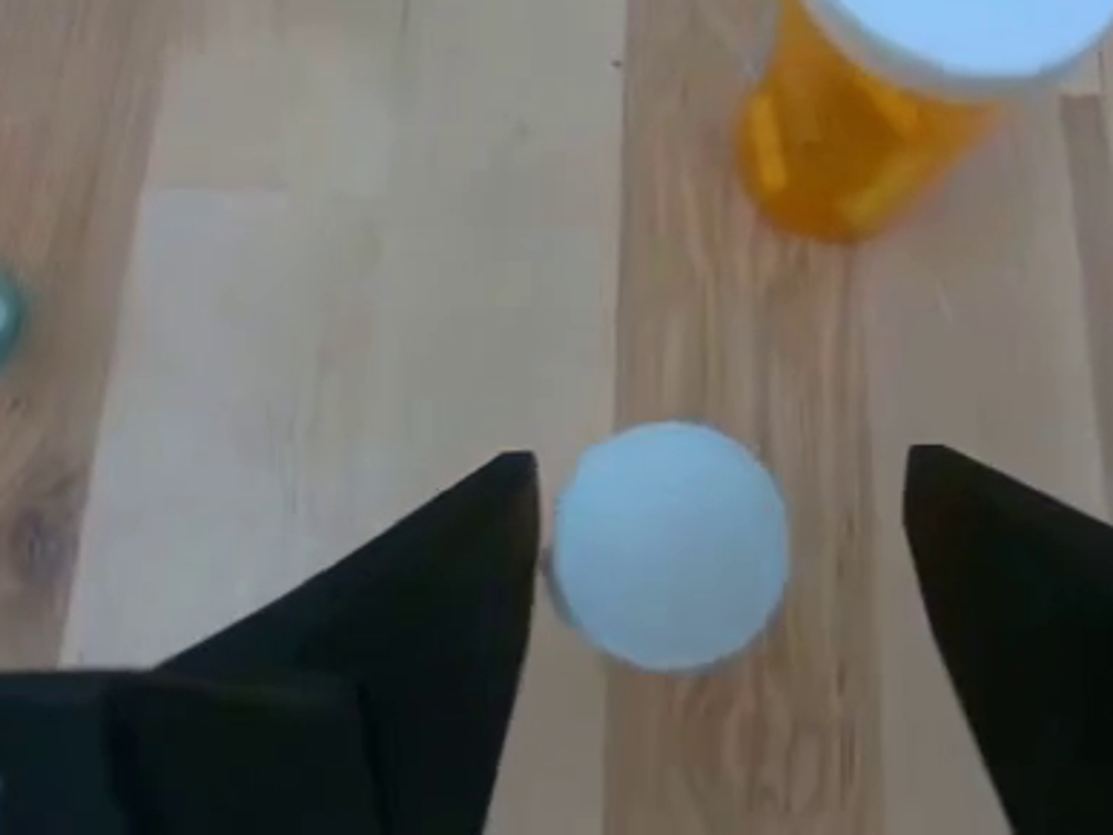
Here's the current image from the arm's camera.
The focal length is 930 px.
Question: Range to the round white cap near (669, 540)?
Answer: 9.7 cm

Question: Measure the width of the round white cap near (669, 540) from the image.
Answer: 2.5 cm

